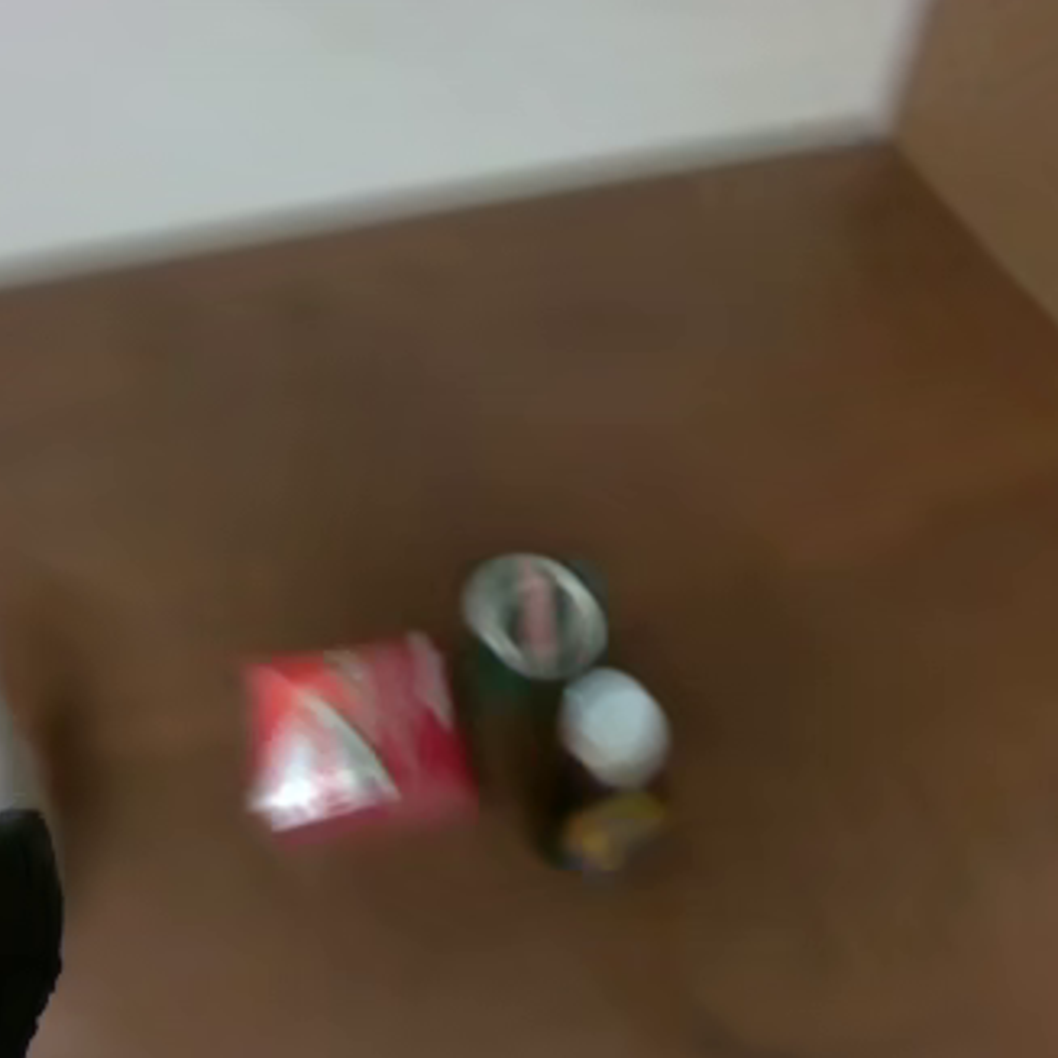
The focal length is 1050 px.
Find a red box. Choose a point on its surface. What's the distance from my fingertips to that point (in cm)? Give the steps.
Where the fingertips would meet: pixel (571, 902), depth ≈ 9.5 cm
Red box: pixel (357, 736), depth ≈ 44.0 cm
Ahead = object depth - fingertip depth = 44.0 - 9.5 = 34.5 cm
Right of the fingertips ≈ -9.0 cm
Down from the fingertips ≈ 5.7 cm
Distance = √(ahead² + right² + down²) = √(34.5² + (-9.0)² + 5.7²) = 36.1 cm
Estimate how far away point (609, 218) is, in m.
0.710
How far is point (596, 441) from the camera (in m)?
0.588
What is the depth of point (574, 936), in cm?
42.5
